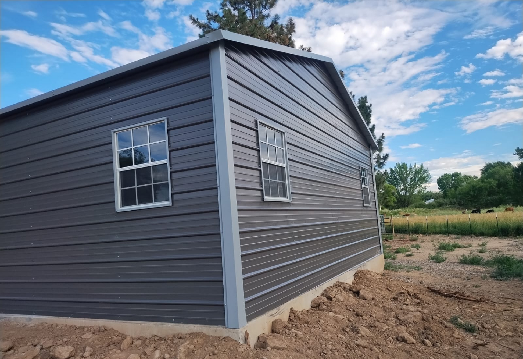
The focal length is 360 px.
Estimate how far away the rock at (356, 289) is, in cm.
797.7
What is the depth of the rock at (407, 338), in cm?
539.8
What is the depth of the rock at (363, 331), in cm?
553.5
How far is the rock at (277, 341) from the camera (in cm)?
461.3
